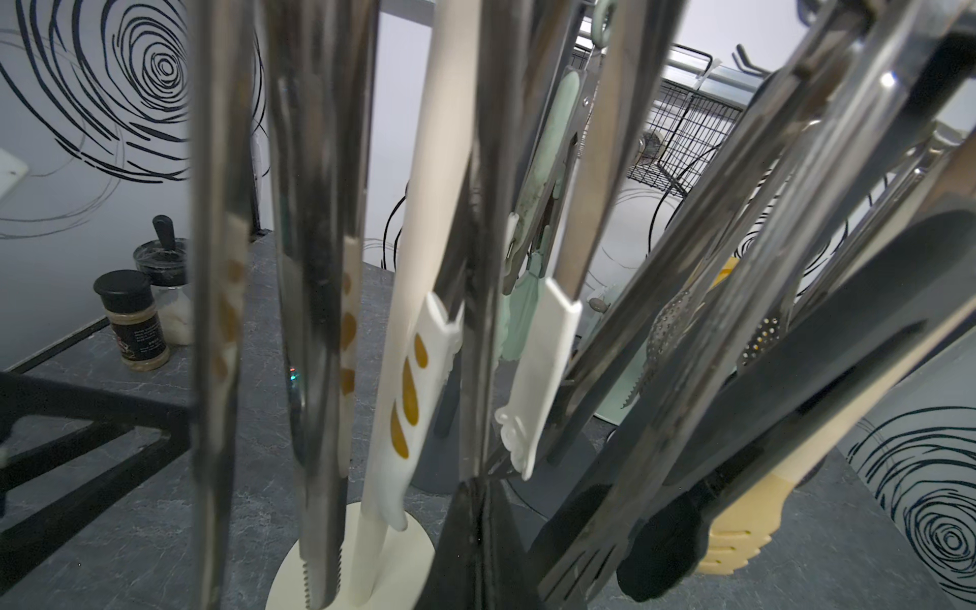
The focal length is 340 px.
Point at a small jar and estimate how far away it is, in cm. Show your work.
Location: (123, 291)
Edges: (116, 271), (155, 368)
Apparent size = √((155 − 116)² + (368 − 271)²) = 105 px
True size ≈ 10.8 cm
Depth = focal length × true size / apparent size = 340 × 10.8 / 105 = 35.0 cm
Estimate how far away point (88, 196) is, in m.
0.430
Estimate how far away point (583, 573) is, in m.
0.147
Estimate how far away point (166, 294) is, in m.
0.385
